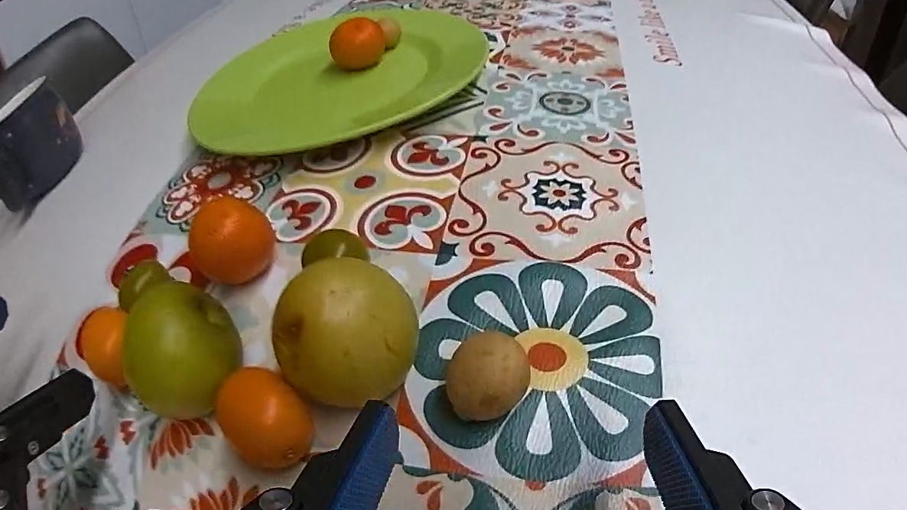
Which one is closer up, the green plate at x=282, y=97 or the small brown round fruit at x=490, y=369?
Depth-wise, of the green plate at x=282, y=97 and the small brown round fruit at x=490, y=369, the nearer is the small brown round fruit.
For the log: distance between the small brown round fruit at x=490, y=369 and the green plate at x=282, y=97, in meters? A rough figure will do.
A straight line from the small brown round fruit at x=490, y=369 to the green plate at x=282, y=97 would be 0.27 meters long.
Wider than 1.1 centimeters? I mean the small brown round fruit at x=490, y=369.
yes
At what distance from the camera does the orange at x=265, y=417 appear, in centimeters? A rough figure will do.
The orange at x=265, y=417 lies at roughly 12 centimeters from the camera.
